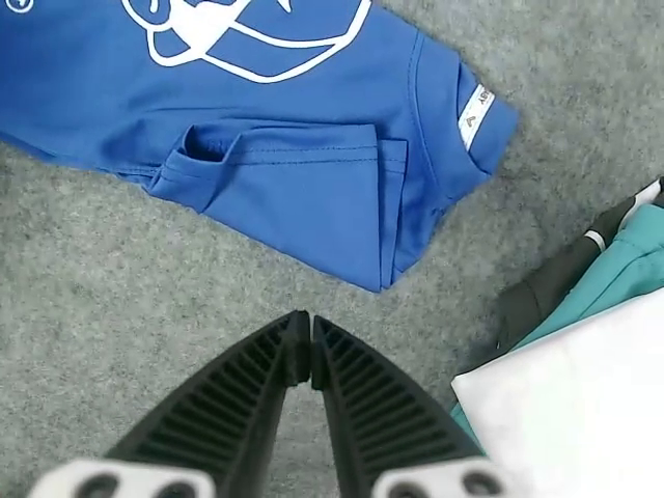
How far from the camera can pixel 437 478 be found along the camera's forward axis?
7.4 centimetres

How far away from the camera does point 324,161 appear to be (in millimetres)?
239

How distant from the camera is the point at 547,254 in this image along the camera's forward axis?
278 mm

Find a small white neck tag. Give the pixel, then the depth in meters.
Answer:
(474, 113), 0.231 meters

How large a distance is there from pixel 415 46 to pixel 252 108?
0.089 meters

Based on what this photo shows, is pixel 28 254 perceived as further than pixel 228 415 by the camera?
Yes

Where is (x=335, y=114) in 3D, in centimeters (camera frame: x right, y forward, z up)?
(-0.3, 24.6, 7.1)

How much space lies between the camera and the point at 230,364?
0.108 meters

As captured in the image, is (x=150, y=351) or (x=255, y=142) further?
(x=150, y=351)

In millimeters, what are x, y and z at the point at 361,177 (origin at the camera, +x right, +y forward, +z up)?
(10, 241, 37)

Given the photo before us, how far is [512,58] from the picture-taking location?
25.8cm

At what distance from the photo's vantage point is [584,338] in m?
0.237

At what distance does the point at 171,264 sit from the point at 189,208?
3.3 cm

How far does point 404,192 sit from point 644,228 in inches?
5.13

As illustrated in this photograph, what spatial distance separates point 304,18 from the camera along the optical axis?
0.239 m

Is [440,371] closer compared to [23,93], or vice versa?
[23,93]

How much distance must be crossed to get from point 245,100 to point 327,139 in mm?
48

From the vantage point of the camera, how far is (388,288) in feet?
0.893
